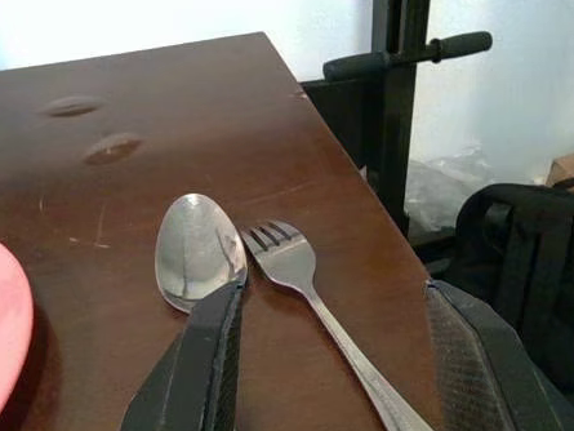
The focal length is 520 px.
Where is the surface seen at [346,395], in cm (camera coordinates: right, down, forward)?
(2.1, 6.4, 18.6)

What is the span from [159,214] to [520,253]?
68.5 centimetres

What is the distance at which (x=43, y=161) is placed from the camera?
0.36m

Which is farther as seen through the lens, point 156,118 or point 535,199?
point 535,199

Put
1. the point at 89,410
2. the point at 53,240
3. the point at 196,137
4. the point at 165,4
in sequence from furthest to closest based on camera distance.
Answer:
the point at 165,4 → the point at 196,137 → the point at 53,240 → the point at 89,410

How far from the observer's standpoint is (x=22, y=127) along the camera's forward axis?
41.3 centimetres

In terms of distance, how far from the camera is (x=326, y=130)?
1.206 ft

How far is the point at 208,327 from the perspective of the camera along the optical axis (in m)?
0.09

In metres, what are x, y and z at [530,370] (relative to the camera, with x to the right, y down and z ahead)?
(0.037, 0.023, 0.078)

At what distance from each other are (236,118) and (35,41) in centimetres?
48.7

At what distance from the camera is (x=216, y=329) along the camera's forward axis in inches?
3.41

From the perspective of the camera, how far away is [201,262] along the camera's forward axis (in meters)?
0.24

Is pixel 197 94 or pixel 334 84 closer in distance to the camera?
pixel 197 94

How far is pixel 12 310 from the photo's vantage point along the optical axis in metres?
0.22

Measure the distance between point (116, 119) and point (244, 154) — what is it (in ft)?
0.42

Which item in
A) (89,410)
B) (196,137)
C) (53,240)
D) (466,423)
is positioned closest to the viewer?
(466,423)

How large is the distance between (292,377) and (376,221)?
0.351 ft

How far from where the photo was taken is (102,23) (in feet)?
2.41

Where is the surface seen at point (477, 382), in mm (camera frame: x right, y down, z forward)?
(30, 26, 81)

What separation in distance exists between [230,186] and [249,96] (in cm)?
14.0

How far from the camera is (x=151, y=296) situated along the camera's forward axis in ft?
0.78

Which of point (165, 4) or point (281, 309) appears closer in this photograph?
point (281, 309)

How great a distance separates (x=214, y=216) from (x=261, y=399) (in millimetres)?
95
